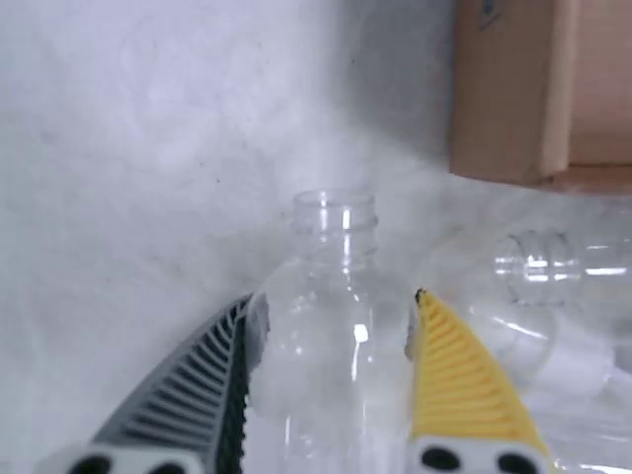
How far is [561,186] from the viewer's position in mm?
81

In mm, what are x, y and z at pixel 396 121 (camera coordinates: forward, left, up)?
(126, -22, 33)

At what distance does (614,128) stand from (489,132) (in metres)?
0.06

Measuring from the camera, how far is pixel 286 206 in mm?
128

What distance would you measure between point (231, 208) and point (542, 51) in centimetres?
8.5

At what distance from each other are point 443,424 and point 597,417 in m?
0.08

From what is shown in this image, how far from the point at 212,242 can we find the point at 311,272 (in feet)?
0.10

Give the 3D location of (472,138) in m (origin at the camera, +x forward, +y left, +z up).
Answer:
(0.110, -0.038, 0.024)

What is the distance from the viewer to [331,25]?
0.12m

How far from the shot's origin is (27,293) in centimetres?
12.9

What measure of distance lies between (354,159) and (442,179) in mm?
27

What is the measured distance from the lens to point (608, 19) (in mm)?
125

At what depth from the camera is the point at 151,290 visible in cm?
13.1

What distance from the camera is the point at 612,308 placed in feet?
0.45

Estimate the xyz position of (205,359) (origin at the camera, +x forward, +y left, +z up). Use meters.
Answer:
(0.110, 0.027, -0.030)

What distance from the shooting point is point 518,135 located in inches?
3.41

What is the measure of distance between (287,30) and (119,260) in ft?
0.26

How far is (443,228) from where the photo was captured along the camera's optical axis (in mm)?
132
